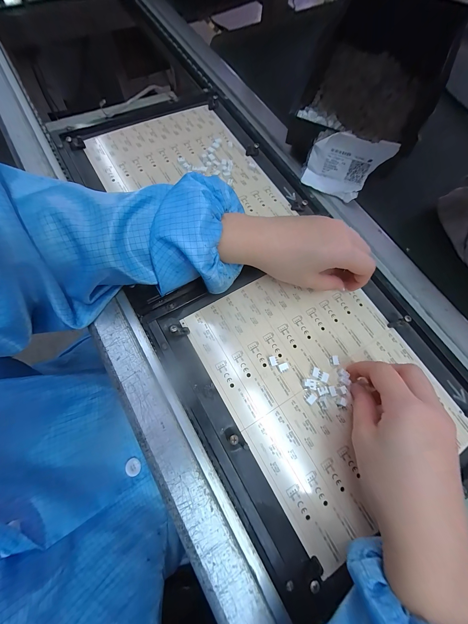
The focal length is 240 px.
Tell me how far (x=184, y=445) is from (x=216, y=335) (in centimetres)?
10.8

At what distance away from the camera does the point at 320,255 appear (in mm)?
217

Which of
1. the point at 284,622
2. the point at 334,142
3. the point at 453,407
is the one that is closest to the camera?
the point at 284,622

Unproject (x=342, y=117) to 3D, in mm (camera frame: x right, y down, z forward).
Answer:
(165, -296, 365)

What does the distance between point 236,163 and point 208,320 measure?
244mm

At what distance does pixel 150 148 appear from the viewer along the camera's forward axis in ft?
1.142

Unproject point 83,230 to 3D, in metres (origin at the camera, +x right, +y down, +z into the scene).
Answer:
(-0.122, -0.066, 0.194)

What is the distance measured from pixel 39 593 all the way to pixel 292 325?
0.301 meters

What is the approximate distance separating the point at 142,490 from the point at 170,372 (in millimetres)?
173

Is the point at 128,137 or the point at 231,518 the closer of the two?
the point at 231,518

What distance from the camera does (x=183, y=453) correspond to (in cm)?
21.4

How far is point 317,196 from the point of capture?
12.97 inches

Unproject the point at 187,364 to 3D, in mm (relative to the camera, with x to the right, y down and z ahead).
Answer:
(-48, 55, 251)

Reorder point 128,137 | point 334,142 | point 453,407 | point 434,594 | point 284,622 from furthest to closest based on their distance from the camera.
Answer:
point 128,137
point 334,142
point 453,407
point 284,622
point 434,594

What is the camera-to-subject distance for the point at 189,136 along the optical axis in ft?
1.195

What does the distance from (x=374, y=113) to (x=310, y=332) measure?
350mm

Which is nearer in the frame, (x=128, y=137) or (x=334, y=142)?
(x=334, y=142)

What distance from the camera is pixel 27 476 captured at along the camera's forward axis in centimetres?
21.2

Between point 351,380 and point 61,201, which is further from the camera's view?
point 351,380

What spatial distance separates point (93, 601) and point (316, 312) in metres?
0.323

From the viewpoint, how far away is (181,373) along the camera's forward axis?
246 mm

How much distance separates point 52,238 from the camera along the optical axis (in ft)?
0.653

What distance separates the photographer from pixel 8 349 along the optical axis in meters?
0.214
